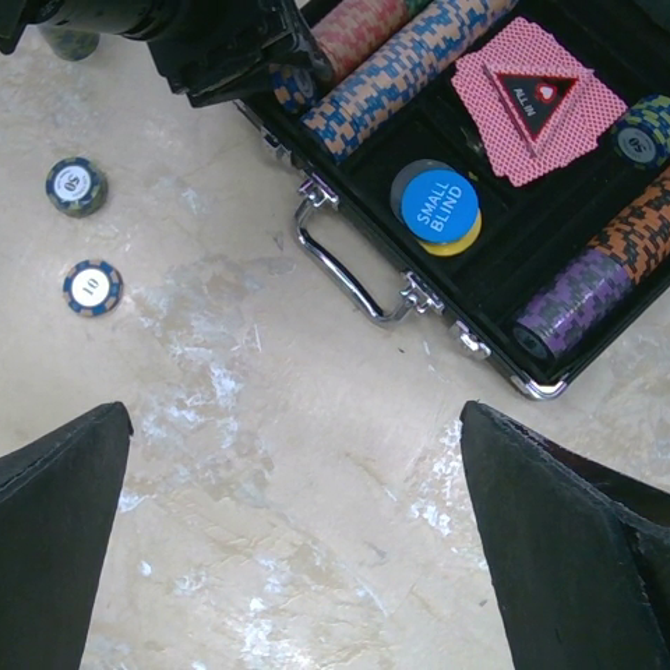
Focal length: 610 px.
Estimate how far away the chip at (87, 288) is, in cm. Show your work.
Actual span ≈ 4.2 cm
Edge pixels: (63, 288), (122, 288)
Span in pixels = 122 - 63 = 59 px
Depth = focal length · actual span / span in pixels = 610 · 4.2 / 59 = 43.4 cm
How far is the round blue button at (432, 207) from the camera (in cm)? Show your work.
Actual span ≈ 5.0 cm
Edge pixels: (401, 207), (478, 207)
Span in pixels = 478 - 401 = 77 px
Depth = focal length · actual span / span in pixels = 610 · 5.0 / 77 = 39.6 cm
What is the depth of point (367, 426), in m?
0.403
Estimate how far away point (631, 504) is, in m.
0.086
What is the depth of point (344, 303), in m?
0.416
